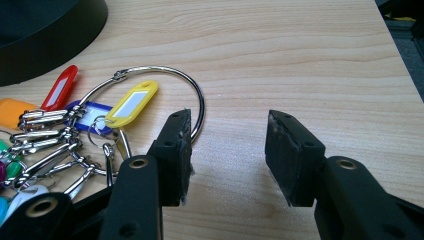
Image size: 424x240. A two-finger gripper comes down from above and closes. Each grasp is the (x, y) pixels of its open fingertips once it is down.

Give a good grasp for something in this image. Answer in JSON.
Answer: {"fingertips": [[109, 106], [156, 115]]}

